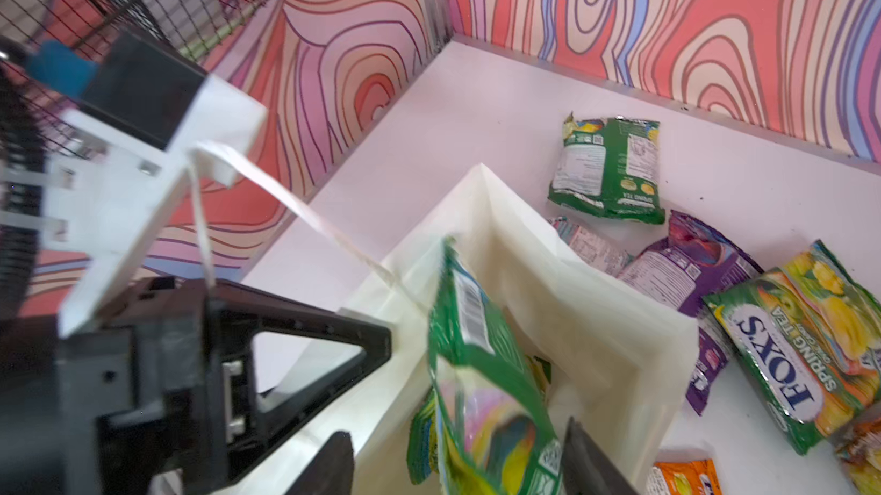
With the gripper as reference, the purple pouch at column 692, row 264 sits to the right.
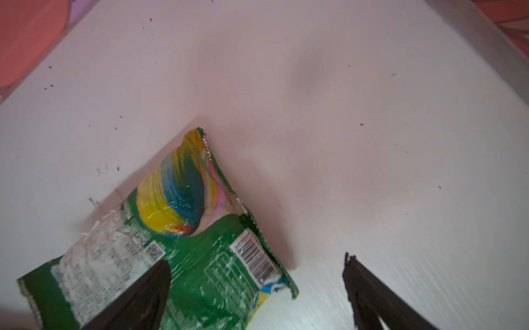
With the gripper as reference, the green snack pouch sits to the left.
